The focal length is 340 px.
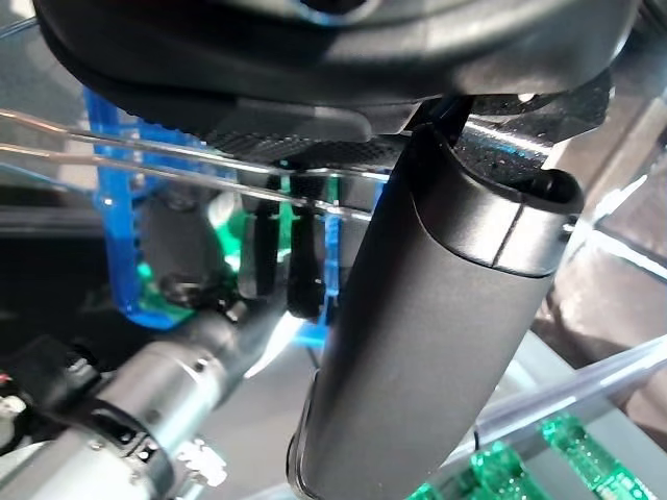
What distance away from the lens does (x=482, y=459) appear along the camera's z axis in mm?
386

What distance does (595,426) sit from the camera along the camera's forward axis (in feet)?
2.484

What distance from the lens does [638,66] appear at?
0.736m

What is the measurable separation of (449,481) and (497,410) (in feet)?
0.341

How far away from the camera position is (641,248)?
898 millimetres

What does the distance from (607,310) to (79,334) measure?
125.0 cm

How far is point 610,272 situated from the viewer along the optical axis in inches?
37.66

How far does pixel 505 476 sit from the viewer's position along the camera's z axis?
379 millimetres

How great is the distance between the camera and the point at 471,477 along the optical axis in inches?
15.02

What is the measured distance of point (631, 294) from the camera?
92.2 centimetres

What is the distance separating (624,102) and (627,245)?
15.55 inches

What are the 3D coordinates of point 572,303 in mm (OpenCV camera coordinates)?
(725, 185, 1041)

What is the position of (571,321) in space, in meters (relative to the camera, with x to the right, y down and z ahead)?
(0.727, 0.243, 1.047)

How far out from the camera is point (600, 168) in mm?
809

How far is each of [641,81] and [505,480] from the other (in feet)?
2.877

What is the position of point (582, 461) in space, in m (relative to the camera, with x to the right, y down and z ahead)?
(0.313, 0.284, 0.427)

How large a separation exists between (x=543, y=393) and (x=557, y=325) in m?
0.750
